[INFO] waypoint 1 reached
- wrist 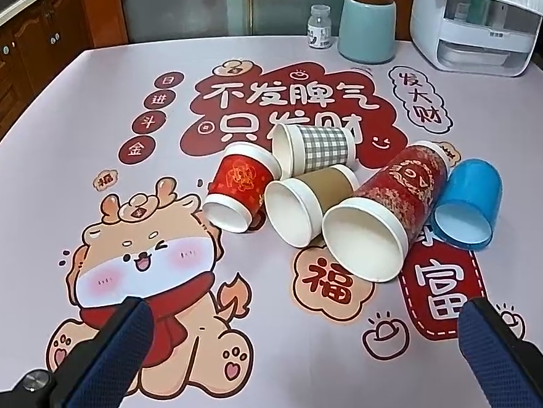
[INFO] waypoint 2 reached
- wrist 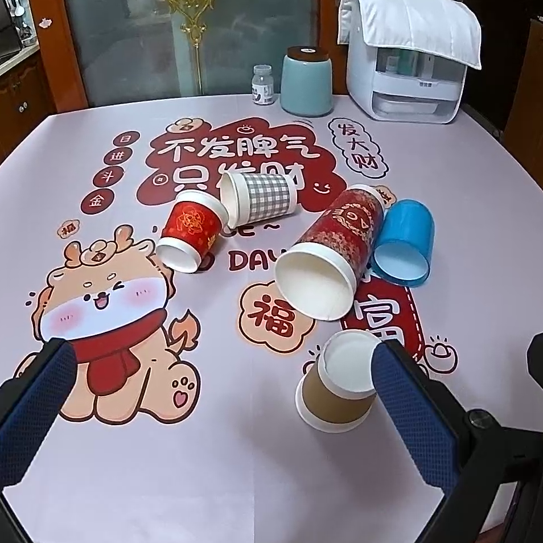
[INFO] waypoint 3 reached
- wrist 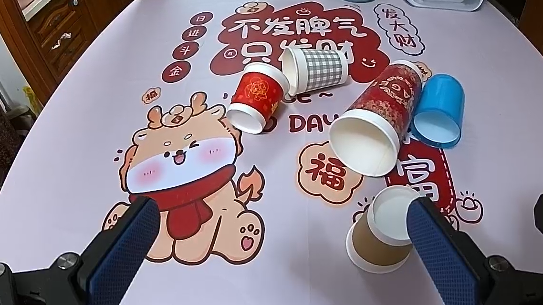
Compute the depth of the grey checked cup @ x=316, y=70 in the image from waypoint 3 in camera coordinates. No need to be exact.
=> 0.41 m.
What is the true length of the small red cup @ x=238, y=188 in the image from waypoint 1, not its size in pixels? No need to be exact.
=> 0.10 m.
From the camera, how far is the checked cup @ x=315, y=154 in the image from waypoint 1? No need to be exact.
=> 0.43 m.
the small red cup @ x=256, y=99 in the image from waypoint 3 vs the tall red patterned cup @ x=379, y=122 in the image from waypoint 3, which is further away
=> The small red cup.
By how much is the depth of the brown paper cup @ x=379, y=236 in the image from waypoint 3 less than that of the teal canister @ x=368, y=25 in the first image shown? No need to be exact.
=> 0.42 m.
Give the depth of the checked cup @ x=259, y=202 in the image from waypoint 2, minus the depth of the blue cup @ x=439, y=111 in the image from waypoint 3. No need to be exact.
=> 0.09 m.
